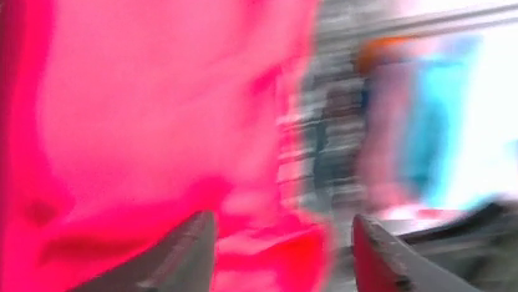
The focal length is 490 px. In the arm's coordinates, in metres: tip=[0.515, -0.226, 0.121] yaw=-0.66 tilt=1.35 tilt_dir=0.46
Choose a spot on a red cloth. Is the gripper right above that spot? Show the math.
Red cloth: pixel (155, 38)
Spot straight below the gripper: (63, 235)
Offset right in the picture ≈ 0.040 m
Offset up in the picture ≈ 0.103 m
Picture right, in the arm's axes = (cos(yaw), sin(yaw)) = (cos(-0.66), sin(-0.66)) = (0.790, -0.613)
Picture up, in the arm's axes = (-sin(yaw), cos(yaw)) = (0.613, 0.790)
Move = offset right * picture right + offset up * picture up = 0.040 * (0.790, -0.613) + 0.103 * (0.613, 0.790) = (0.095, 0.057) m
New position = tip + move = (0.515, -0.226) + (0.095, 0.057) = (0.610, -0.169) m
Distance to move = sqrt(0.095^2 + 0.057^2) = 0.111 m
Lined up (within 0.02 m)? 0.111 >= 0.02, so no
